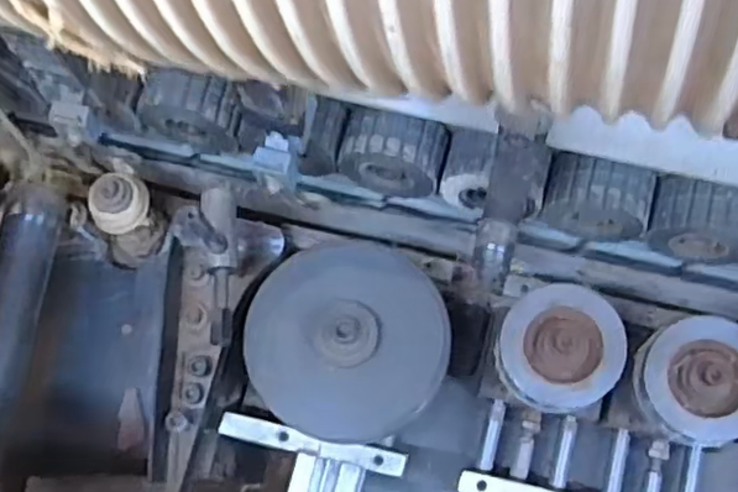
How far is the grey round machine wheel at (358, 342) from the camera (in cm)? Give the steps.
Endpoints: (241, 342), (450, 342)
Actual size ≈ 12.3 cm
Size in the image = 450 − 241 = 209 px
Focal length ≈ 730 px
Depth = focal length × actual size / size in the image = 730 × 12.3 / 209 = 43.0 cm
